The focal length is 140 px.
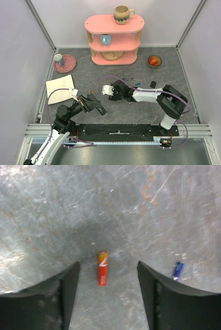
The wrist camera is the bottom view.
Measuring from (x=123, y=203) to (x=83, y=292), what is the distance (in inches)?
4.69

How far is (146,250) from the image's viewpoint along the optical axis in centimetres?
19.2

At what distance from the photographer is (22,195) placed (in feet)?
0.387

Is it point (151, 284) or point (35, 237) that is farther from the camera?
point (35, 237)

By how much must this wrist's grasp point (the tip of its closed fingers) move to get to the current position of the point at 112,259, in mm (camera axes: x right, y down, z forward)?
(5, -3, 23)

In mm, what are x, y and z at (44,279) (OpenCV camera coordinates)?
(-70, 34, 143)

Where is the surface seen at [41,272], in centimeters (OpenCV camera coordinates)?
(-7.2, 2.6, 14.0)

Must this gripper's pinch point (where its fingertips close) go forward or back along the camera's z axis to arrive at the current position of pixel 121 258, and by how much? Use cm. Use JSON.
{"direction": "forward", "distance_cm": 2.8}

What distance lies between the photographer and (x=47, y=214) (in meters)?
0.130

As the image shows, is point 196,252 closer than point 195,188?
No

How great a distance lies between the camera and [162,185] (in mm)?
177

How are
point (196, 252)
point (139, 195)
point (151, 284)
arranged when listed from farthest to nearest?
point (196, 252)
point (139, 195)
point (151, 284)

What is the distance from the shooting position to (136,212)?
0.558ft

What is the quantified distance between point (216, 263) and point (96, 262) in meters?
0.269

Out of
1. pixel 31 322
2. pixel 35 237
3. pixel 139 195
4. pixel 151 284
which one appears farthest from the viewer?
pixel 139 195

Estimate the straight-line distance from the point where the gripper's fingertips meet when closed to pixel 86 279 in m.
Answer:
0.036

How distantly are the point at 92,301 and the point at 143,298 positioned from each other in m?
0.078

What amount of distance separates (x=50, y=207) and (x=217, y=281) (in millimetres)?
366

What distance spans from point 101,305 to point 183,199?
193 mm

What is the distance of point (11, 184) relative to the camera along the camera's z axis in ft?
0.371

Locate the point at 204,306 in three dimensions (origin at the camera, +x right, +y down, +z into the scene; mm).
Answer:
(35, 22, 49)

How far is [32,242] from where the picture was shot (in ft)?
0.426

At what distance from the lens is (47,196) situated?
0.413ft

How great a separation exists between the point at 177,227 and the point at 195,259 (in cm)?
8.5

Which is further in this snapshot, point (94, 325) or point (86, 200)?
point (94, 325)

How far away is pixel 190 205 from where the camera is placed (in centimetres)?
20.8

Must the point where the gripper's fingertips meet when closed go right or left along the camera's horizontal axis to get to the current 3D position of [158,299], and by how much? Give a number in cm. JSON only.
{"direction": "right", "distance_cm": 3.3}
